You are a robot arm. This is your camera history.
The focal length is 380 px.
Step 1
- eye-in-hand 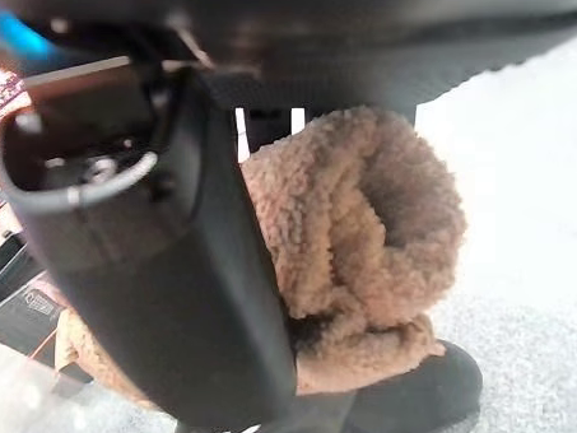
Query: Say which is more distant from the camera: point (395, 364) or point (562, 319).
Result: point (562, 319)
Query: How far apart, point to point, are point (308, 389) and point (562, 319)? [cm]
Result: 47.3
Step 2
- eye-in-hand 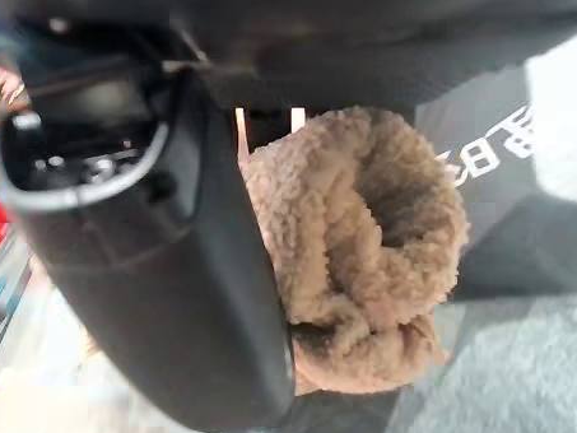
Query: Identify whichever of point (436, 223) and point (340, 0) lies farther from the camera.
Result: point (436, 223)
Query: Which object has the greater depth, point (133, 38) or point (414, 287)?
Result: point (414, 287)
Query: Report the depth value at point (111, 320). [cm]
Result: 7.0
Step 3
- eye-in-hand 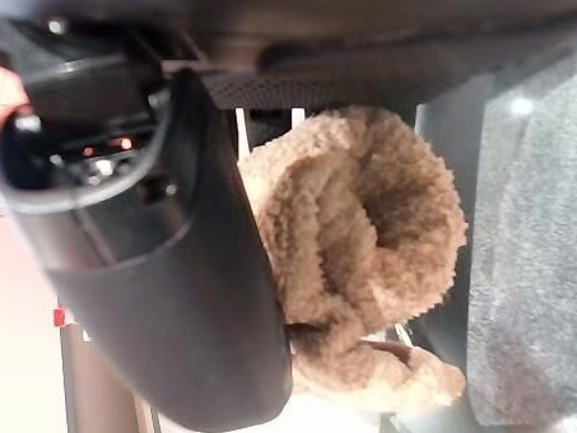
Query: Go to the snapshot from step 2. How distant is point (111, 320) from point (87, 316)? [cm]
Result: 0.4
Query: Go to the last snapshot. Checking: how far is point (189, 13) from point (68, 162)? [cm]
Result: 2.9
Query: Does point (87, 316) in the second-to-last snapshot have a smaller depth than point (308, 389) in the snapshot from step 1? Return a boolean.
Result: true
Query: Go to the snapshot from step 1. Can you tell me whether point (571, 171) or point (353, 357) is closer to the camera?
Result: point (353, 357)
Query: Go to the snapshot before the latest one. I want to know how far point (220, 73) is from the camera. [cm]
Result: 6.8
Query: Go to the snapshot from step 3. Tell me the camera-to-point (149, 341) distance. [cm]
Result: 7.6
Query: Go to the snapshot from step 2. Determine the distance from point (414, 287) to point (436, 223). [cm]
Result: 1.6
